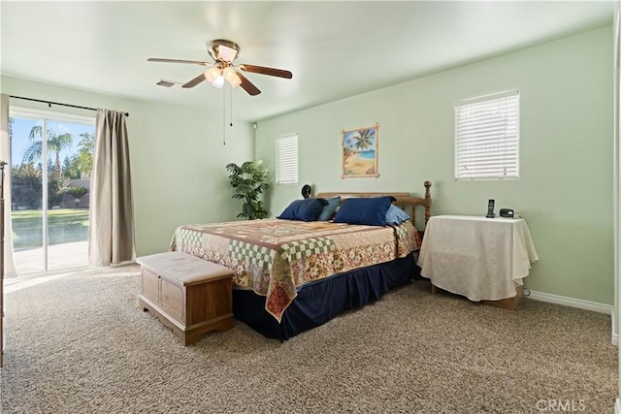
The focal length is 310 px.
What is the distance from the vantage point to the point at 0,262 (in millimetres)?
1931

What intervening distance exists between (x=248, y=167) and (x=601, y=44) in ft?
16.8

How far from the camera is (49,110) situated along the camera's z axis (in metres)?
4.23

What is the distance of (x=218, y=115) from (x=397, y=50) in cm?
384

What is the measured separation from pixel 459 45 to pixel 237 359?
3.52 m

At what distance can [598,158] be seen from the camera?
2.82 m

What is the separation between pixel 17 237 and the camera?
4.07 metres

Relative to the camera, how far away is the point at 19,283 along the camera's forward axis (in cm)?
385

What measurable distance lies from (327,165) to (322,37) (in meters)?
2.49

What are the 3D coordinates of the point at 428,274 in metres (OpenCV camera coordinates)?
(1.33, 0.76, 3.46)

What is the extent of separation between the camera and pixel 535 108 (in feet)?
10.4

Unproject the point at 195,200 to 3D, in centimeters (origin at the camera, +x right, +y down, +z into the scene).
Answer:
(-216, -13, 577)

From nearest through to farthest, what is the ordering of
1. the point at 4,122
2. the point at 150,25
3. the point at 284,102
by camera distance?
the point at 150,25
the point at 4,122
the point at 284,102

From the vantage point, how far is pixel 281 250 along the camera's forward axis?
2.41m

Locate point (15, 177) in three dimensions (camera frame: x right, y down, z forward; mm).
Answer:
(-3868, -381, 4027)

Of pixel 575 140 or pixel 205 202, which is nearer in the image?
pixel 575 140

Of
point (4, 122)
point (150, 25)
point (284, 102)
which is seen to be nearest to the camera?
point (150, 25)

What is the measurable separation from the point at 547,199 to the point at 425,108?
1765mm

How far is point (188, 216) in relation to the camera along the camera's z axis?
18.6 feet

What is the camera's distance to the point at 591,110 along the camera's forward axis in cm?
286

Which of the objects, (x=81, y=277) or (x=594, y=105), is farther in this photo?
(x=81, y=277)

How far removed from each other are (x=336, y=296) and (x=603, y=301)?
2.46 meters
